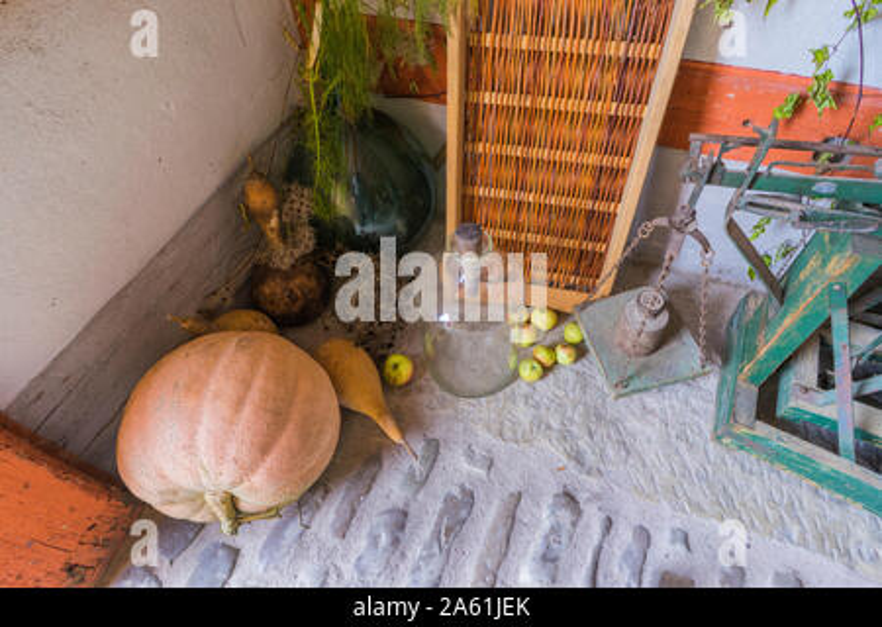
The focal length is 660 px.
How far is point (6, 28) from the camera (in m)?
0.939
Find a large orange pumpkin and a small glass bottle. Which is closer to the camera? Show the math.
Large orange pumpkin: at (228, 430), depth ≈ 110.0 cm
Small glass bottle: at (475, 337), depth ≈ 149.3 cm
Comparison: 110.0 < 149.3
Closer: large orange pumpkin
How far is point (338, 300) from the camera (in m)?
1.549
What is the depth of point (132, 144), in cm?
116.0
